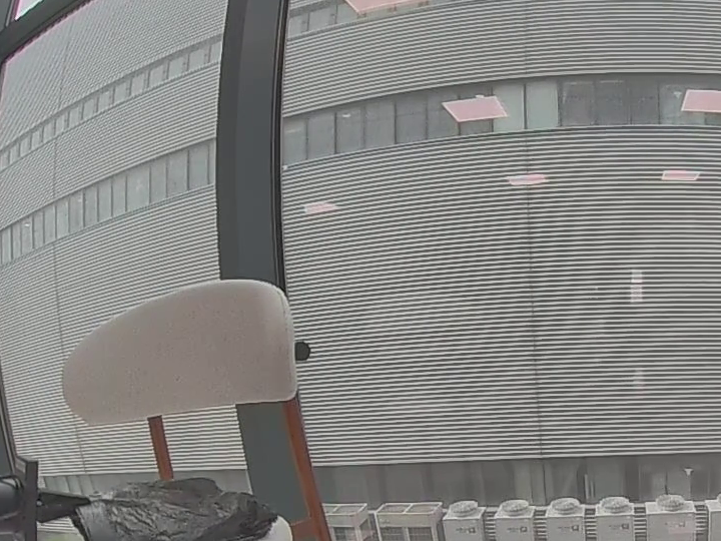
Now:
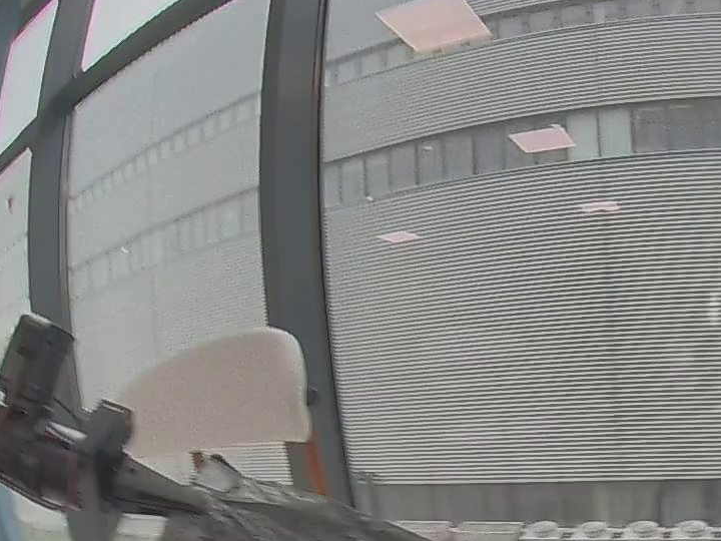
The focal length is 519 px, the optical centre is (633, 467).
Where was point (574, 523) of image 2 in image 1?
[495, 501]
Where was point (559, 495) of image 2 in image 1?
[479, 473]
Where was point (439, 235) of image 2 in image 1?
[355, 201]
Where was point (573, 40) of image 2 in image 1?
[510, 10]
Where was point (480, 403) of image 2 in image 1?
[396, 381]
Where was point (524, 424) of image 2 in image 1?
[445, 402]
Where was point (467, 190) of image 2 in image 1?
[388, 155]
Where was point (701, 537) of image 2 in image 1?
[624, 513]
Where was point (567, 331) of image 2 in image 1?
[492, 304]
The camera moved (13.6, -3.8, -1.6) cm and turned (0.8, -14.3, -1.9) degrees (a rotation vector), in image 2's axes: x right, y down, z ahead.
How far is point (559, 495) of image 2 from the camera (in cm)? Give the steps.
In image 1: (479, 473)
Lens distortion: small
With the camera's turn undone = (479, 473) rotated by (-0.8, 14.3, 1.9) degrees = (613, 477)
Shift in x = 613 - 559 = 54 px
Pixels from centre = 613 - 633 = -20 px
Depth = (focal length * move right - pixels from centre * move ahead) / shift = (519 * 13.6 - (-20) * (-1.6)) / 54 = (7058.4 - 32) / 54 = 7026.4 / 54 = 130.1 cm
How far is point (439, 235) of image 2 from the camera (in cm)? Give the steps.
In image 1: (355, 201)
Lens distortion: too large to triangulate
Depth: about 116.9 cm
